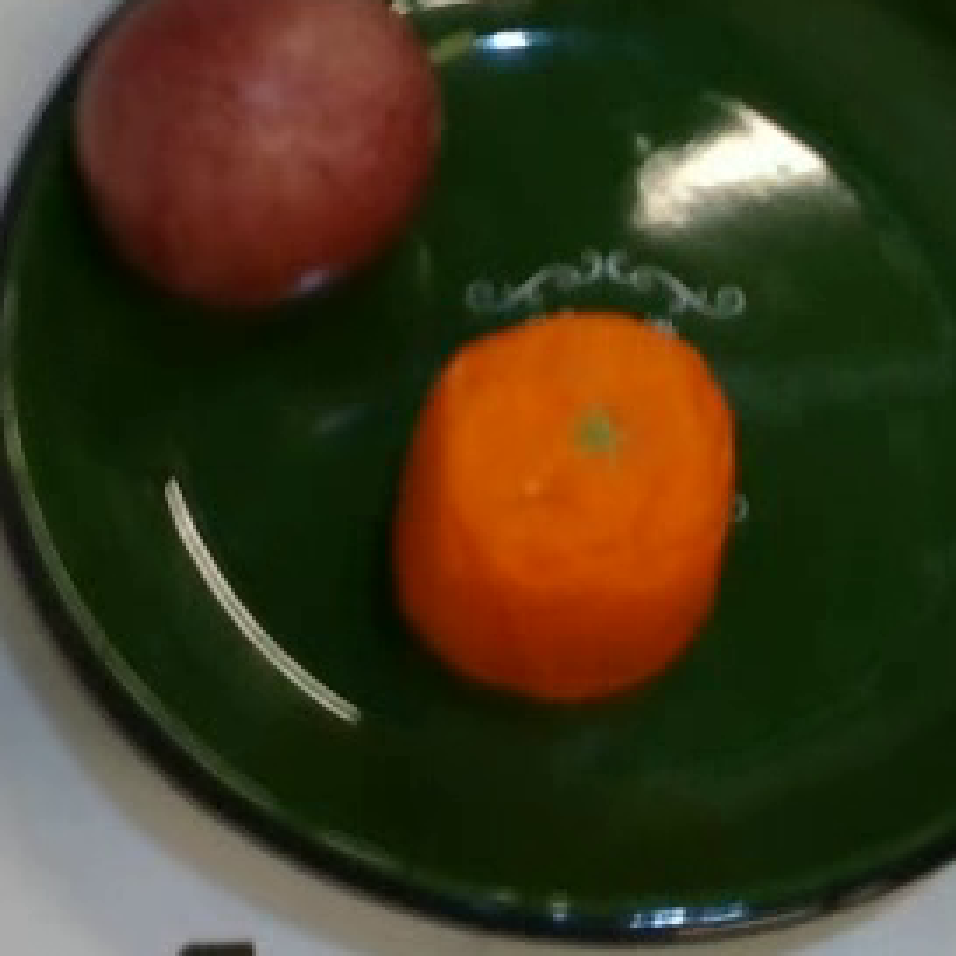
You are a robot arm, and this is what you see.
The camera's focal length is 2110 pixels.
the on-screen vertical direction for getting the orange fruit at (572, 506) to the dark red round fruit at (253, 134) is up
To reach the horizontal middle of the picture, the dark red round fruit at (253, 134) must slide right.
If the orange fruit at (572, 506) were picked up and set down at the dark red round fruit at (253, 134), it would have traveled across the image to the left.
